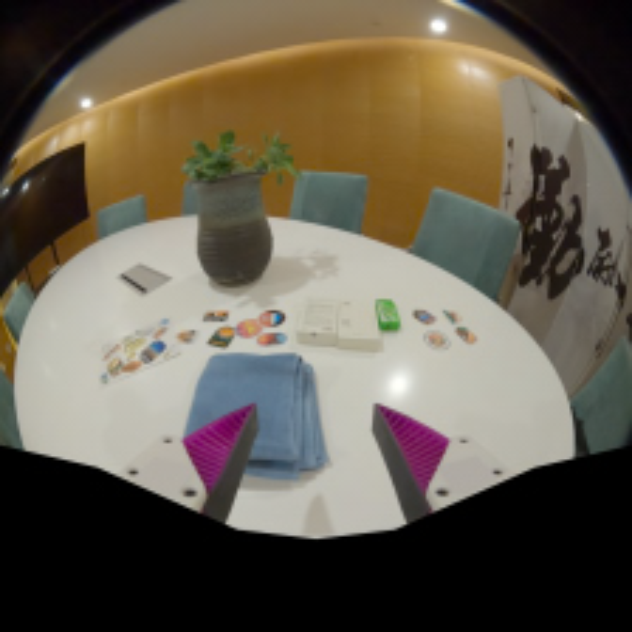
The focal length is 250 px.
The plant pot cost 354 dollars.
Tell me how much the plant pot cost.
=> The plant pot cost 354 dollars.
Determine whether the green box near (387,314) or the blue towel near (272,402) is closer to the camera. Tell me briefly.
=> Pretty sure it's the blue towel.
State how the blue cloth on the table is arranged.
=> Folded and lying flat
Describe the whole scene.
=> A white round table stands in a room with a wood-toned wall, with teal chairs around it and a panel of large black calligraphy to the right. On the table are a plant in a dark pot, a blue cloth, pale boxes, a small green item and a number of colourful stickers. Two gripper fingers with purple ridged inner sides reach in from the bottom.
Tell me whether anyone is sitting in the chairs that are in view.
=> No, the chairs in view are empty.
